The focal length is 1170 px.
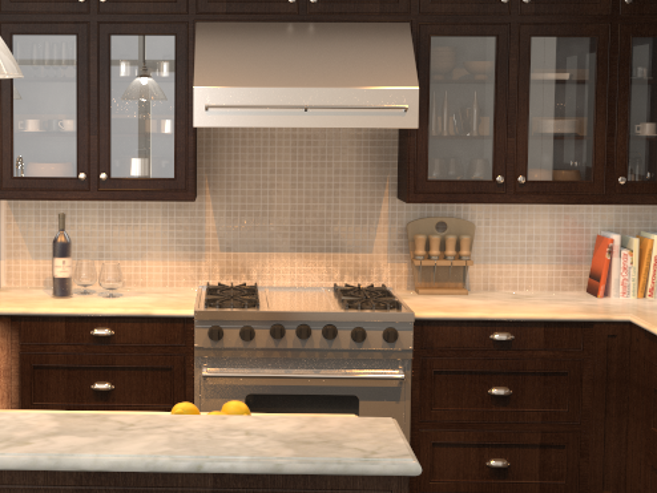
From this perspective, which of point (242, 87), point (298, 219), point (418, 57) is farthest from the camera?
point (298, 219)

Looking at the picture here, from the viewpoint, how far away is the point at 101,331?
4.86 m

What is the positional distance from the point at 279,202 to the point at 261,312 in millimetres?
795

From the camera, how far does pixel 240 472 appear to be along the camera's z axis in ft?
7.25

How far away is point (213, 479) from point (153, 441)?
0.15 meters

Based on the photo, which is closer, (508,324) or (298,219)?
(508,324)

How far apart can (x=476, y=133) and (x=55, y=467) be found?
3390 mm

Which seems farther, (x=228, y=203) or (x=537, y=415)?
(x=228, y=203)

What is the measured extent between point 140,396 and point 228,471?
281 cm

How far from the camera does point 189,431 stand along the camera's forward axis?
93.5 inches

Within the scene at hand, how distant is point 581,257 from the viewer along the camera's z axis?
5.63 meters

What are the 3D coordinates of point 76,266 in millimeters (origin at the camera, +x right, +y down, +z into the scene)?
(-1132, 91, 5202)

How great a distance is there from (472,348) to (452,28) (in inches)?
54.4

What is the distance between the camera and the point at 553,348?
5.05m

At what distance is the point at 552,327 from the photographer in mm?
5034

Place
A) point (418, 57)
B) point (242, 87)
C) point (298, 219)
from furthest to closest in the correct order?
point (298, 219) > point (418, 57) > point (242, 87)

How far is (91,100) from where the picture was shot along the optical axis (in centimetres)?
507

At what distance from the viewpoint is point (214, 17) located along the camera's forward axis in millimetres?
5070

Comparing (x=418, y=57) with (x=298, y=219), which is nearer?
(x=418, y=57)

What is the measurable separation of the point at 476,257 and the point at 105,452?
11.7 ft

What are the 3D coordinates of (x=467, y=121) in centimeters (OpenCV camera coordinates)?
(60, -55, 522)

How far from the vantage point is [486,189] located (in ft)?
17.2

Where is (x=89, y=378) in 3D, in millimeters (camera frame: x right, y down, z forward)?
(-1009, 558, 4914)
